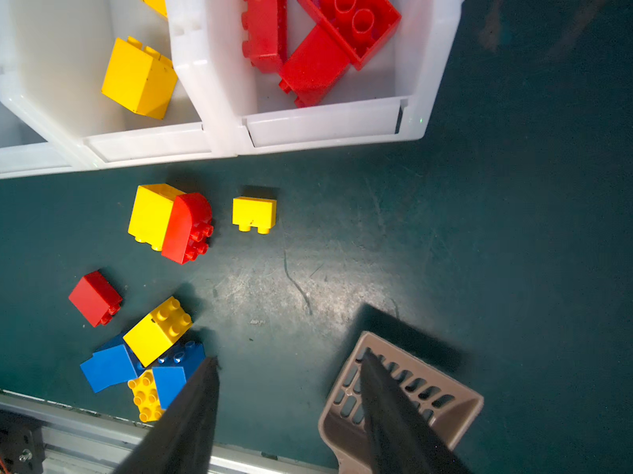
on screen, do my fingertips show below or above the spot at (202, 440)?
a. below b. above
b. above
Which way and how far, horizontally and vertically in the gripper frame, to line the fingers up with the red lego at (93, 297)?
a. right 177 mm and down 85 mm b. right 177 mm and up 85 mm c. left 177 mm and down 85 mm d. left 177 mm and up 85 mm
c. left 177 mm and down 85 mm
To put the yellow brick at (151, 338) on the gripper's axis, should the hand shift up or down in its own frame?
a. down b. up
a. down
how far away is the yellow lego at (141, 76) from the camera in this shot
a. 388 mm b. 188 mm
b. 188 mm
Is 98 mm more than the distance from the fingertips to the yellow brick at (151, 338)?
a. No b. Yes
a. No
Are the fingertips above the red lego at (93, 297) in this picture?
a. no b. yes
a. no
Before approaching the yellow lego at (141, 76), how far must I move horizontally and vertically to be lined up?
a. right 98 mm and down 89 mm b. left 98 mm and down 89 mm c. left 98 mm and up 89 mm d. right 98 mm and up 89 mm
c. left 98 mm and up 89 mm
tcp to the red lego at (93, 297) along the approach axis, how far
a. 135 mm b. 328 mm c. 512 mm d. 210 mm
a. 135 mm
